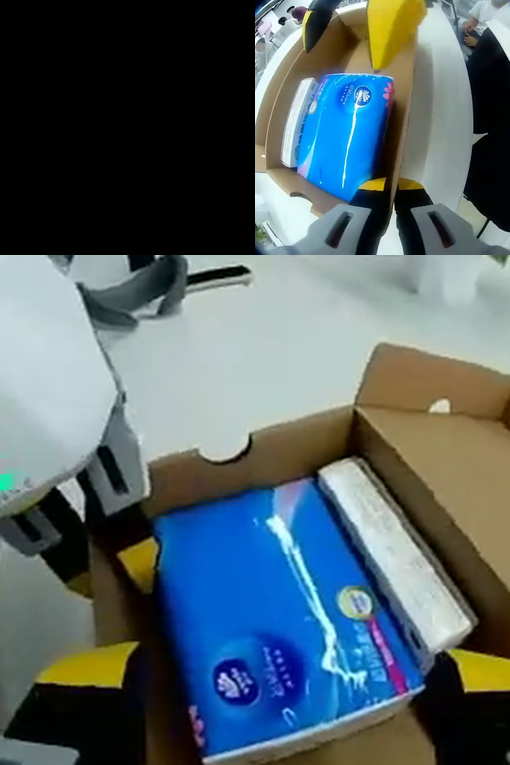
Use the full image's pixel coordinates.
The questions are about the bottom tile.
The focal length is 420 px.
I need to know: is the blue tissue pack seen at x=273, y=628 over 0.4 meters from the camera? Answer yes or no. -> No.
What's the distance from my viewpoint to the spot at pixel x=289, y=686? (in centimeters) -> 15.8 centimeters.
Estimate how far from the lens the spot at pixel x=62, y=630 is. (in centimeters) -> 24.4 centimeters.
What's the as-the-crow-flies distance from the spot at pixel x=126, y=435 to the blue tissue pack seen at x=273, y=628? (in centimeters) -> 10.2 centimeters.
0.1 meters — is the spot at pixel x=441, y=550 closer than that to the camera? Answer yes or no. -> No.
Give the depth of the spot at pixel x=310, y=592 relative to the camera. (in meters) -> 0.186 meters.
